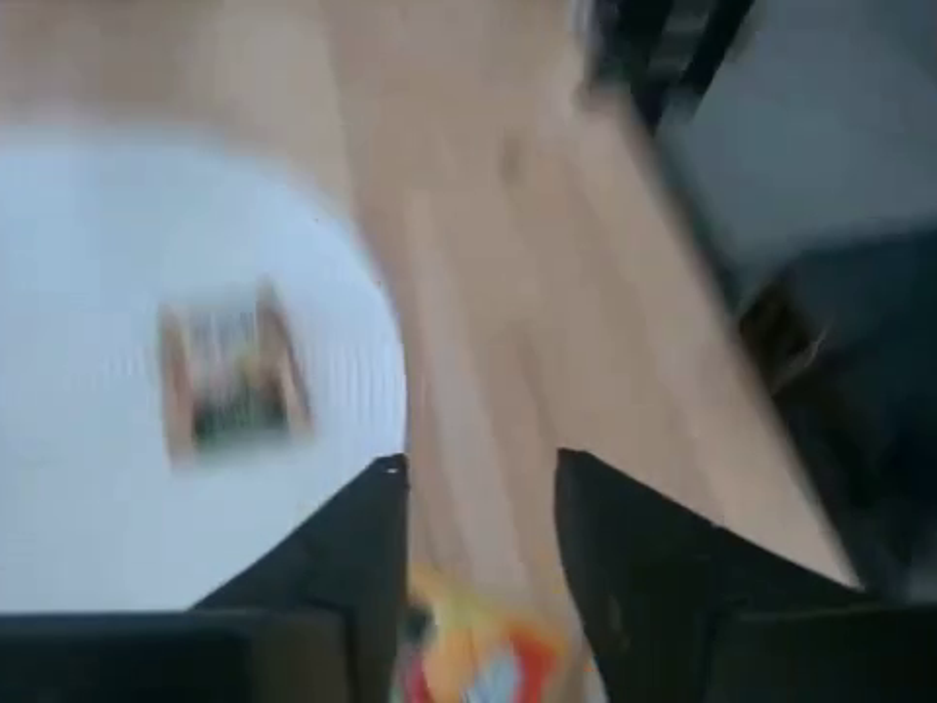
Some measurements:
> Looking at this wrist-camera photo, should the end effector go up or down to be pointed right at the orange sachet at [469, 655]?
down
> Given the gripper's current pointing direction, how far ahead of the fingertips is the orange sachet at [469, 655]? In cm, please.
approximately 9.2 cm
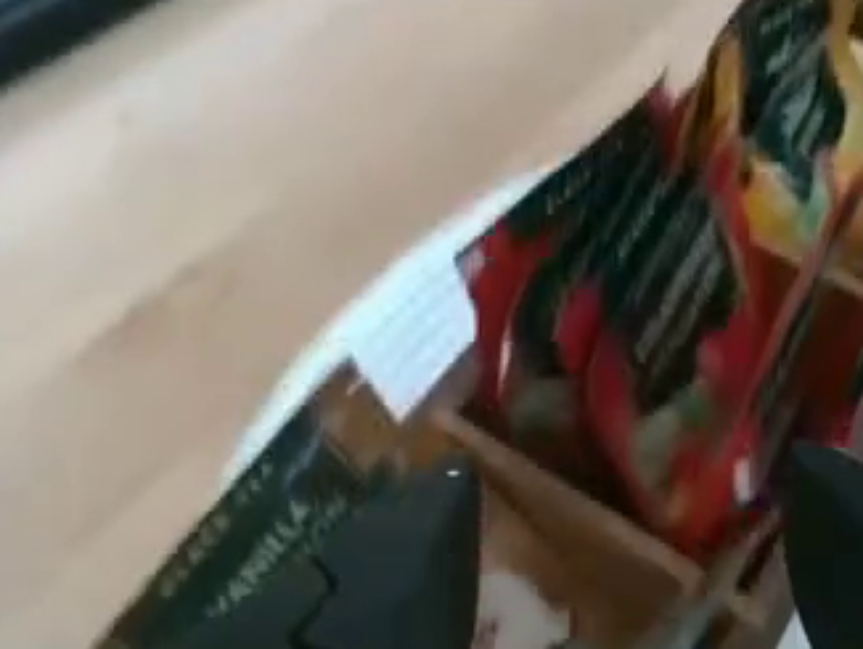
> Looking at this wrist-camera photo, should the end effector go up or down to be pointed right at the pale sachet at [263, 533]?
down
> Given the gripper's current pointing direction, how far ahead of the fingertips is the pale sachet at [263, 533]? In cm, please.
approximately 1.1 cm
